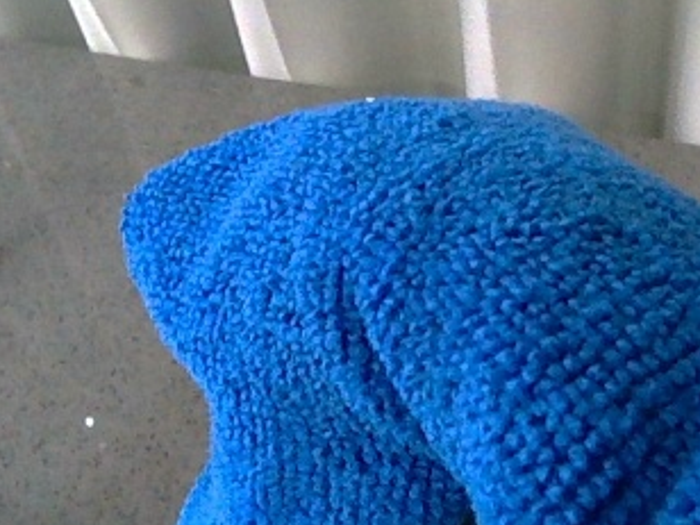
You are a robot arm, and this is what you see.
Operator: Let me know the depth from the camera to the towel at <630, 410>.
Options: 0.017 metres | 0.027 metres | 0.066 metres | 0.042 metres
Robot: 0.066 metres
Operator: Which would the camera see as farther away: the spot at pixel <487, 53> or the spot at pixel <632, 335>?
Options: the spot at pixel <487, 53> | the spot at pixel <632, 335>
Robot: the spot at pixel <487, 53>
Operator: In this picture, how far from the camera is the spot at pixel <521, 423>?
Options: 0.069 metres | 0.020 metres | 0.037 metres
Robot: 0.069 metres
